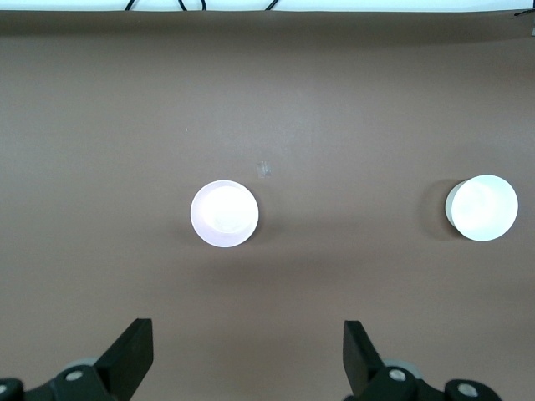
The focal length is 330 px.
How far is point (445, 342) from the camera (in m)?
0.634
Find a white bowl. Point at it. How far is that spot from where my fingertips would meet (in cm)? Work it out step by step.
Where the fingertips would meet: pixel (249, 326), depth ≈ 16.4 cm
White bowl: pixel (223, 206), depth ≈ 60.5 cm
Ahead = object depth − fingertip depth = 60.5 − 16.4 = 44.1 cm
Right of the fingertips ≈ -7.6 cm
Down from the fingertips ≈ -5.7 cm
Straight-line distance = √(ahead² + right² + down²) = √(44.1² + (-7.6)² + (-5.7)²) = 45.1 cm
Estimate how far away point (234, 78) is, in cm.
58.6
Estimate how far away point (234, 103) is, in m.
0.590
